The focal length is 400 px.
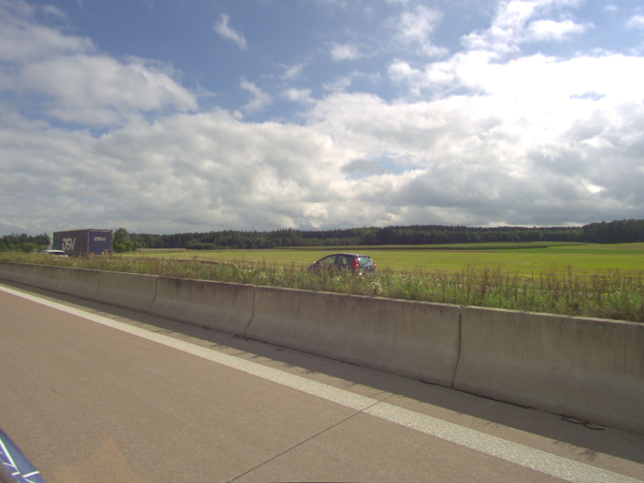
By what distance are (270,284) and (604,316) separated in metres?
4.79

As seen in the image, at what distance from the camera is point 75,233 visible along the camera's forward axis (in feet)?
156

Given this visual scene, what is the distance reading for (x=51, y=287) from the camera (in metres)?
13.8

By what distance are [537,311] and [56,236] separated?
201 feet

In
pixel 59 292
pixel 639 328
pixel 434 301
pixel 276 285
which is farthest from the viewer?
pixel 59 292

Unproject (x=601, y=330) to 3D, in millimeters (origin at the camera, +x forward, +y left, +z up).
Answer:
(3438, -2363, -733)

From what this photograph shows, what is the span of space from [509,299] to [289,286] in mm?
3338

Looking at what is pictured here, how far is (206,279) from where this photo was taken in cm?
834

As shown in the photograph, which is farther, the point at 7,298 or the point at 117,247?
the point at 117,247

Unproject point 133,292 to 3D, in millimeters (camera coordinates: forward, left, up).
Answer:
(9629, 4558, -1198)

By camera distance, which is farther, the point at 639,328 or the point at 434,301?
the point at 434,301

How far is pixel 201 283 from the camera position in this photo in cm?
765

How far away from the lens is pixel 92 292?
11.4 m

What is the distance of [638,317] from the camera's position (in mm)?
3428

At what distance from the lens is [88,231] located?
44.5m

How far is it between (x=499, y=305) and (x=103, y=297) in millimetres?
10004

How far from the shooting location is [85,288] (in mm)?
11767

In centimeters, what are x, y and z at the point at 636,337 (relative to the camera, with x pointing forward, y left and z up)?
(327, -253, -75)

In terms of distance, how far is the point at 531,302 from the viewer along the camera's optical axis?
13.7 ft

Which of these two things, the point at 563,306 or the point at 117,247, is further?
the point at 117,247

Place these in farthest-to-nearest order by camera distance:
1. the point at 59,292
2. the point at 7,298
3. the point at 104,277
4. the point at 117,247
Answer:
1. the point at 117,247
2. the point at 59,292
3. the point at 7,298
4. the point at 104,277

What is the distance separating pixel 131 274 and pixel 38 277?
800 cm

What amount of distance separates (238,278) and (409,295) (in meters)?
3.72
